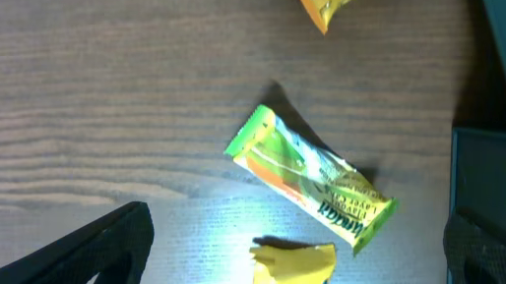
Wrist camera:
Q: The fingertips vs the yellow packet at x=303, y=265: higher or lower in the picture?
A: In the picture, the fingertips appear higher than the yellow packet at x=303, y=265.
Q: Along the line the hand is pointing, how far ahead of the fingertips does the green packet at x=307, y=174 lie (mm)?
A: 112 millimeters from the fingertips.
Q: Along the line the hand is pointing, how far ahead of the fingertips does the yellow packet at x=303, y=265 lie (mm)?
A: 87 millimeters from the fingertips.
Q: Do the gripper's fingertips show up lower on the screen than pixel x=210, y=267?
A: No.
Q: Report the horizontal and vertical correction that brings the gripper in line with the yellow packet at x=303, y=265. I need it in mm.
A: Slide 6 millimeters to the right and 134 millimeters down.
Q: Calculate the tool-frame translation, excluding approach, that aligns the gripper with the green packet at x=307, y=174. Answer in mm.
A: To line the gripper up with the green packet at x=307, y=174 in its own frame, it should move 9 millimeters to the right and 70 millimeters down.
